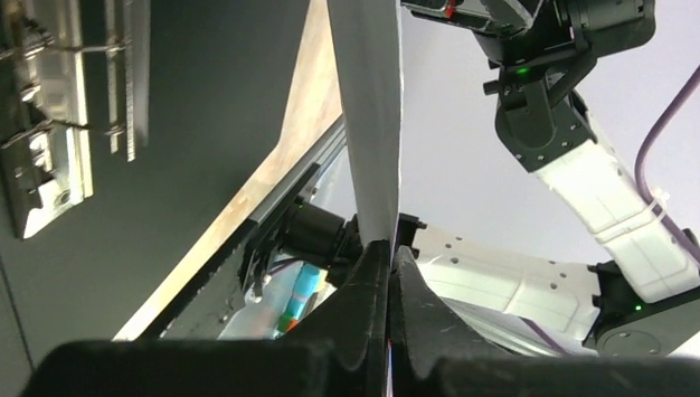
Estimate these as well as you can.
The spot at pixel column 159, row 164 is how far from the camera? 22.1 centimetres
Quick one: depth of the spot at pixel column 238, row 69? 25.9 centimetres
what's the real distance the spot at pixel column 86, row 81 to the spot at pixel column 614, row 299 46.8 centimetres
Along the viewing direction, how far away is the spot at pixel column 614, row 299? 44.8 centimetres
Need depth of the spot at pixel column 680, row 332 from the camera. 41.9 centimetres
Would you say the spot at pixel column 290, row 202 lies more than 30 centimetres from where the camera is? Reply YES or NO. YES
